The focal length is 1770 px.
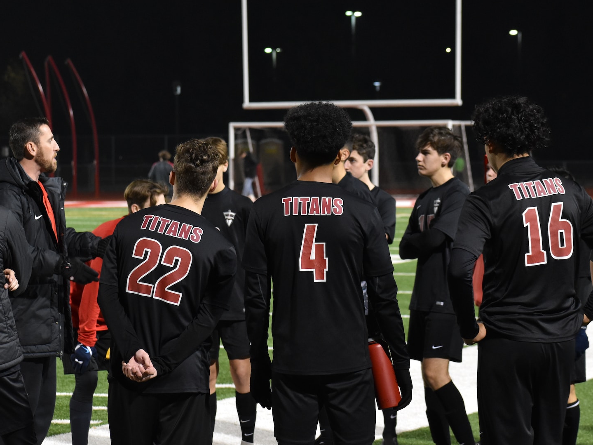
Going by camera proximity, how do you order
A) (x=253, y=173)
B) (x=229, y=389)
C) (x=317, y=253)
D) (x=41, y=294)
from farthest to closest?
(x=253, y=173), (x=229, y=389), (x=41, y=294), (x=317, y=253)

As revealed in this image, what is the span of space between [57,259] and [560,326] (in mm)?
2697

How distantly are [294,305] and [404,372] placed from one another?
61cm

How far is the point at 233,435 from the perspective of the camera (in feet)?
39.5

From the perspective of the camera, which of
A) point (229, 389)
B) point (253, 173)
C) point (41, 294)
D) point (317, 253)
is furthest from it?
point (253, 173)

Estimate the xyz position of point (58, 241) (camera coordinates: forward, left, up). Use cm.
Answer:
(934, 125, -10)

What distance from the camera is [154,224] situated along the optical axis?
7.33 meters

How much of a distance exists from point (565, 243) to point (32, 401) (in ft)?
9.69

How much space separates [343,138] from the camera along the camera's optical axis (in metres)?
7.36

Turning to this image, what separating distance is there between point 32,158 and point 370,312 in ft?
6.71

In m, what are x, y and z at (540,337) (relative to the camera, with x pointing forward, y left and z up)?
(7.12, -0.98, -0.46)

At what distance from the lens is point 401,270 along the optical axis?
31183 millimetres

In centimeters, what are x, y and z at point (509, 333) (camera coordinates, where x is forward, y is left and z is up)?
(715, -86, -45)

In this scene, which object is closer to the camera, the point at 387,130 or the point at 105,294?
the point at 105,294

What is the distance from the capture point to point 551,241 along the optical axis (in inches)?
282

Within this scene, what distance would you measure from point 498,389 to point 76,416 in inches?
148

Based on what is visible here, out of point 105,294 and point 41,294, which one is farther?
point 41,294

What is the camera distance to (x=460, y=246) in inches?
282

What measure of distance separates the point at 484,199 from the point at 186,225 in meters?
1.24

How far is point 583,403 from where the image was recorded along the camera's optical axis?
545 inches

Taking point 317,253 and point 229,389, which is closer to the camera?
point 317,253

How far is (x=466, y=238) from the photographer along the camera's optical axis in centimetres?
714

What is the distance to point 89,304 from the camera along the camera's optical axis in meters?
10.6
